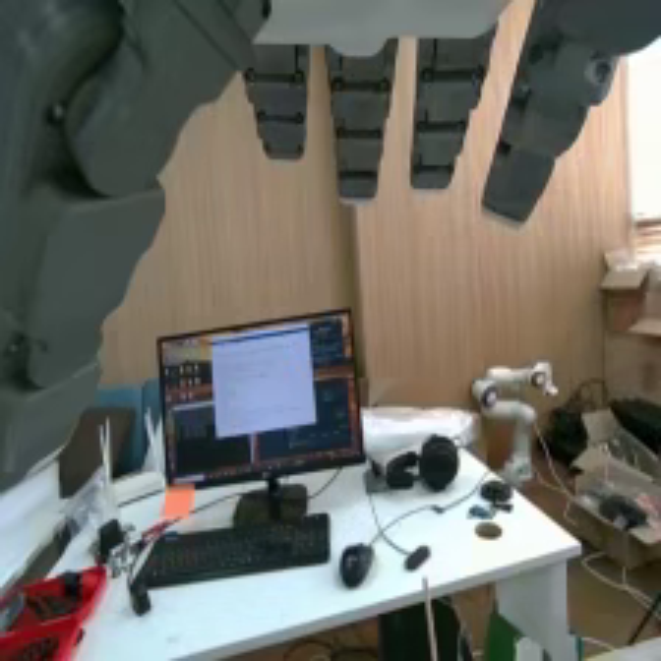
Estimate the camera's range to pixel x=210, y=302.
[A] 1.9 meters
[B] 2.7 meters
[B]
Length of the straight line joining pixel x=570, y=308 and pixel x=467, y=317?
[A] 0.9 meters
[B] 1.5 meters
[A]
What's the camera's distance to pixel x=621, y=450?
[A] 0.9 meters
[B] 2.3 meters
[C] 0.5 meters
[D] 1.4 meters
[B]
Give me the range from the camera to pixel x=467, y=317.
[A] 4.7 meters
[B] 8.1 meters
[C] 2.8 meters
[C]
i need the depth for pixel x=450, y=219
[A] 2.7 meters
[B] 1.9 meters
[A]
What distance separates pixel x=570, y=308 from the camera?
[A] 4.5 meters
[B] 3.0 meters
[B]
